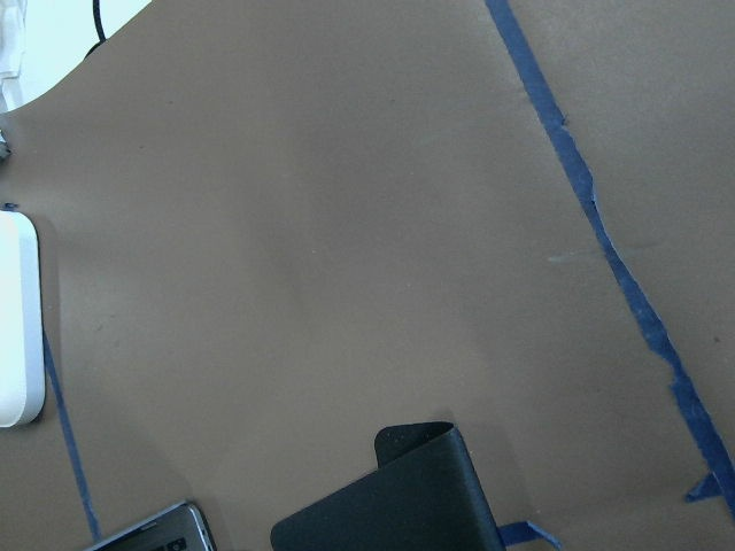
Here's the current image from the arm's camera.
### Taking 600 mm as the threshold, is the point at (680, 245) beyond it from the camera? Write 1 for yes and 0 for no.
0

### Taking 130 mm as the threshold, is the point at (636, 138) beyond it from the camera? Write 1 for yes and 0 for no.
1

### Taking 500 mm as the threshold, is the point at (673, 324) beyond it from the camera? Write 1 for yes and 0 for no.
0

### Taking 630 mm as the threshold, is the point at (430, 187) beyond it from the camera? Write 1 for yes and 0 for no.
0

### Taking 100 mm as the threshold, is the point at (662, 532) beyond it from the camera? Write 1 for yes and 0 for no.
1

